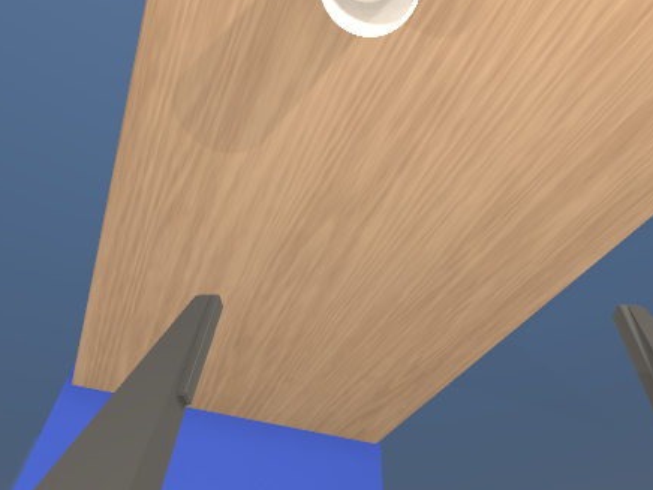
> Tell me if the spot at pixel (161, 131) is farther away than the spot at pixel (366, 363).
Nope
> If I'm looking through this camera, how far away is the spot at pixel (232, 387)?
About 86.8 centimetres
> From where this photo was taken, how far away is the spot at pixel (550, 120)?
About 47.7 centimetres
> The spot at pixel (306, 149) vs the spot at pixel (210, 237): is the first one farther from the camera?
Nope
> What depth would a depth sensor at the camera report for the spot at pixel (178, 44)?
About 44.7 centimetres
